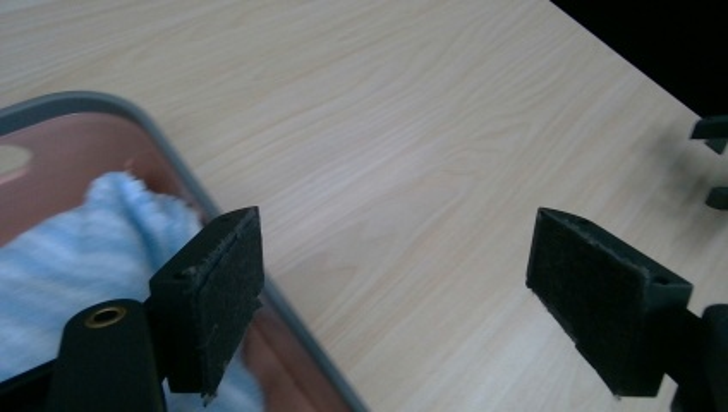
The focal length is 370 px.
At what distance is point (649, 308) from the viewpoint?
0.210 ft

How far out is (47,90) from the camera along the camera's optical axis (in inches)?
11.03

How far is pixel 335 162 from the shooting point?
0.304 metres

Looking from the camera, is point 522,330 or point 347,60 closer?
point 522,330

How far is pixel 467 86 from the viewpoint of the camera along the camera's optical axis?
38.6 centimetres

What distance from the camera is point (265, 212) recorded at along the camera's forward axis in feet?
0.892

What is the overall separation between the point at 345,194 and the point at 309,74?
12.8 cm

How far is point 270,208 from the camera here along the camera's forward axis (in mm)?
274

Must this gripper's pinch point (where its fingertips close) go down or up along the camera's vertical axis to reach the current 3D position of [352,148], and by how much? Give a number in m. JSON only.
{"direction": "up", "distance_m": 0.056}

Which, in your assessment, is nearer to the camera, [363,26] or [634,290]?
[634,290]

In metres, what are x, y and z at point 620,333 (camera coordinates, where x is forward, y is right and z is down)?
(0.069, 0.048, 0.024)

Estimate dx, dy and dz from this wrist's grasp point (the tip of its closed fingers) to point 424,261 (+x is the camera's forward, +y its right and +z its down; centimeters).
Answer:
(16.7, 3.6, 3.4)

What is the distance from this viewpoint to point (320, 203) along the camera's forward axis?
0.933 ft

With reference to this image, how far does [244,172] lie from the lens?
28.3 centimetres

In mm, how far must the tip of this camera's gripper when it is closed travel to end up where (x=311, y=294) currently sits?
154

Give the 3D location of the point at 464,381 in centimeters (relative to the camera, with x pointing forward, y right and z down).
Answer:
(24.5, 6.6, 11.6)

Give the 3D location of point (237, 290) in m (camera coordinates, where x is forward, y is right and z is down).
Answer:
(0.081, -0.028, 0.018)

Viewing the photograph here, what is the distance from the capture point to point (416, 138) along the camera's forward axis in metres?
0.336

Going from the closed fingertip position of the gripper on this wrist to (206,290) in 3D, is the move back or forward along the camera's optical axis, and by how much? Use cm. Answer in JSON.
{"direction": "back", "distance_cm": 4.6}

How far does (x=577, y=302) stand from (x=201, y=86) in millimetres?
318

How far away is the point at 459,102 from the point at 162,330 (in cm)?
35.6

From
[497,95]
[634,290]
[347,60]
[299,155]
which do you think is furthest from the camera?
[497,95]

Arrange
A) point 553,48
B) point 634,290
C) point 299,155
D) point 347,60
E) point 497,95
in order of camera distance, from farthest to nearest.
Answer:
point 553,48, point 497,95, point 347,60, point 299,155, point 634,290

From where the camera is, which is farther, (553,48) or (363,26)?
(553,48)

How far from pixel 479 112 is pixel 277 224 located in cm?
23.2

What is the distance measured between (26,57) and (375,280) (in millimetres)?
320

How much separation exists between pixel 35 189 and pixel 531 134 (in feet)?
1.330
